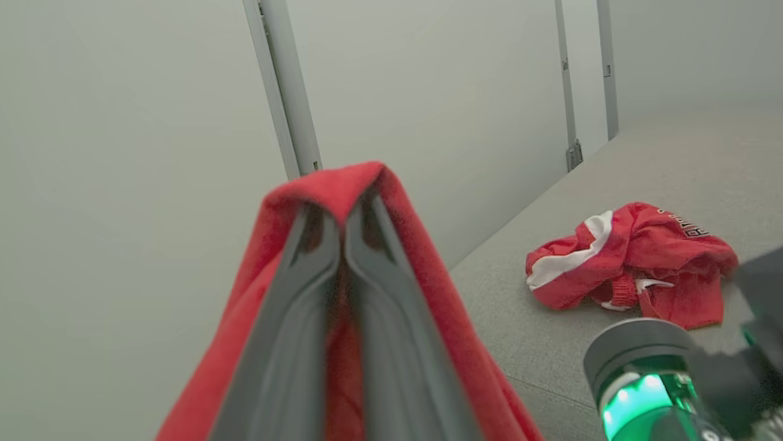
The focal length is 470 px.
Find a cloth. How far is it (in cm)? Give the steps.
Position in the image: (639, 258)
Opposite edges: (625, 309), (641, 202)
Apparent size = sqrt((641 - 625)^2 + (309 - 202)^2) = 108 px
Real size: about 11.0 cm
Distance = focal length * real size / apparent size = 470 * 11.0 / 108 = 47.9 cm
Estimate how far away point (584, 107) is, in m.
1.49
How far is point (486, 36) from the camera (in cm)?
115.1
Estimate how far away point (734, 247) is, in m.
0.53
